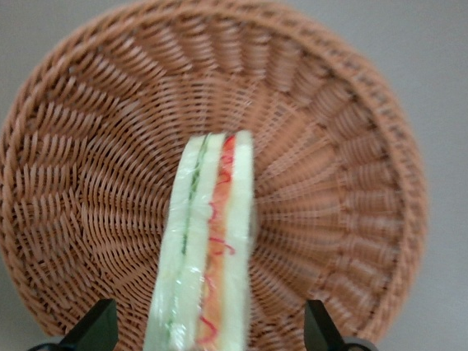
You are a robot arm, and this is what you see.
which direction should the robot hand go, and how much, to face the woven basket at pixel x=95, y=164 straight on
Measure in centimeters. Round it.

10 centimeters to the left and 7 centimeters up, roughly.

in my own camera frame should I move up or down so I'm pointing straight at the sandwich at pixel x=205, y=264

Move up in the image.

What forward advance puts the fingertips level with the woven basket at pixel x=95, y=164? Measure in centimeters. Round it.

About 10 centimeters.

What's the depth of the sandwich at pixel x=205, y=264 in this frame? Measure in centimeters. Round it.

Depth: 18 centimeters.

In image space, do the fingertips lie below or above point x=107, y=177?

In the 2D image, the fingertips are below point x=107, y=177.

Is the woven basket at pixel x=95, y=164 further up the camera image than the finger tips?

Yes.

